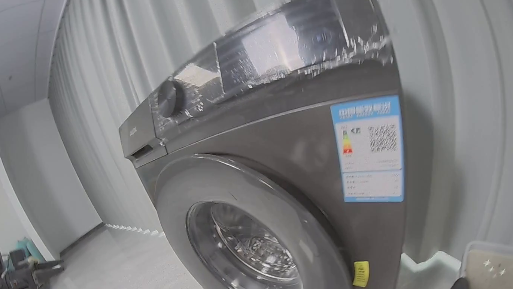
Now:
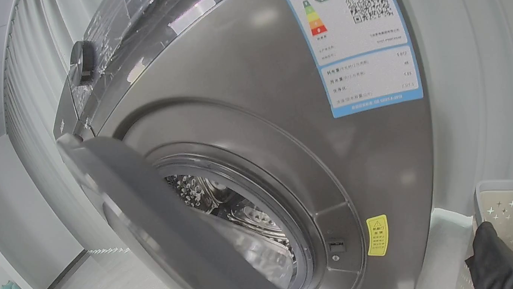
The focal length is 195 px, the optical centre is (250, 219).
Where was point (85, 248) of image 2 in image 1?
[103, 221]
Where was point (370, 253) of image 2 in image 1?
[355, 283]
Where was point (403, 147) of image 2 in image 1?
[383, 226]
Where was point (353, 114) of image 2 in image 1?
[356, 202]
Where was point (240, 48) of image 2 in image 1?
[297, 145]
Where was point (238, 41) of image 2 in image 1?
[296, 140]
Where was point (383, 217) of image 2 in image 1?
[366, 262]
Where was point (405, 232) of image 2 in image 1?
[379, 275]
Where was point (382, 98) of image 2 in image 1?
[376, 197]
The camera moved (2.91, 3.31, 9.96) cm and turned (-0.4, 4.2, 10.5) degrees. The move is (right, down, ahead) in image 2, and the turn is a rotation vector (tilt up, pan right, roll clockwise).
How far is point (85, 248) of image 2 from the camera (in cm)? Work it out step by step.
Match in image 1: (103, 221)
Lens distortion: too large to triangulate
Depth by eye: about 282.6 cm
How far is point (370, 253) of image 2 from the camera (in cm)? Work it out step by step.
Match in image 1: (355, 283)
Lens distortion: too large to triangulate
Depth by eye: about 19.1 cm
